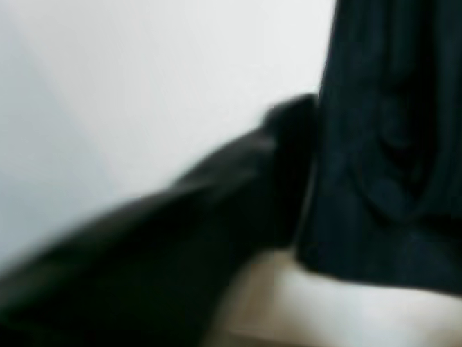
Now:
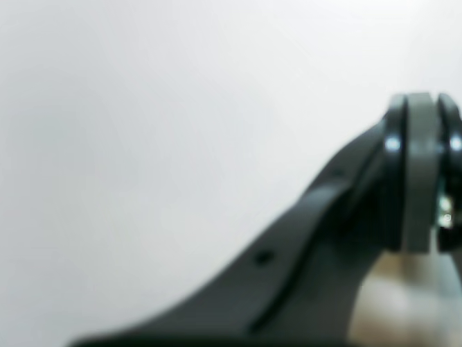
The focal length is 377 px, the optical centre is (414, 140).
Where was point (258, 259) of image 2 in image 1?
on the gripper
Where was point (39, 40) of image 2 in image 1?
out of view
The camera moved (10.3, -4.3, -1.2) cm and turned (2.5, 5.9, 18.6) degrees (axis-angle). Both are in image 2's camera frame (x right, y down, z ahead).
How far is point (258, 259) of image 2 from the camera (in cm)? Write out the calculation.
In image 1: it moves with the camera, so can't triangulate
Depth ≈ 6.2 cm
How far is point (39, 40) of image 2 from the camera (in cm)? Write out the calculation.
In image 1: out of view, so can't triangulate
Depth ≈ 13.0 cm
